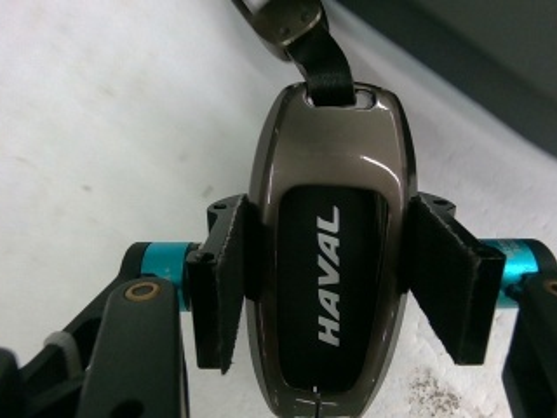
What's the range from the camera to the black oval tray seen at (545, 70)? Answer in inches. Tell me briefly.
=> The depth of the black oval tray seen at (545, 70) is 4.8 in.
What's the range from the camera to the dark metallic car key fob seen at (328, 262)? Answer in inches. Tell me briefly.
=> The depth of the dark metallic car key fob seen at (328, 262) is 3.2 in.
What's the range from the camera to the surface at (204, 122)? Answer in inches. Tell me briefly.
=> The depth of the surface at (204, 122) is 5.2 in.
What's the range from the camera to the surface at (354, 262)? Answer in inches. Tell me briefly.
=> The depth of the surface at (354, 262) is 3.2 in.
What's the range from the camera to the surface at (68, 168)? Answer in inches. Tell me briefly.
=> The depth of the surface at (68, 168) is 5.4 in.
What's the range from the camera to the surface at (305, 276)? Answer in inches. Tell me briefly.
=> The depth of the surface at (305, 276) is 3.2 in.
